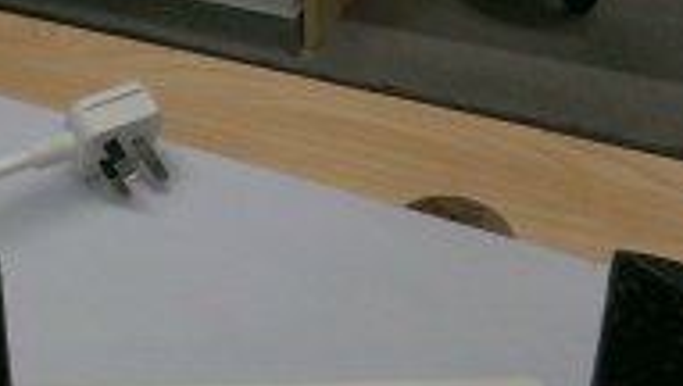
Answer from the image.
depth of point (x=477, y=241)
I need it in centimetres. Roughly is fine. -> Around 29 centimetres.
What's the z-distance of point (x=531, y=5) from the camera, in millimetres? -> Maybe 1716 millimetres.
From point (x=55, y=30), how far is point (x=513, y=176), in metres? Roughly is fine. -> Somewhere around 0.27 metres.
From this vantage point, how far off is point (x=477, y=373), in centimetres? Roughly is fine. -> It's about 25 centimetres away.
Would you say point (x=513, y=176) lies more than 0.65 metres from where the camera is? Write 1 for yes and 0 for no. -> 0
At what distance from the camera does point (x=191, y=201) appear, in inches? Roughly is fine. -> It's roughly 12 inches from the lens.
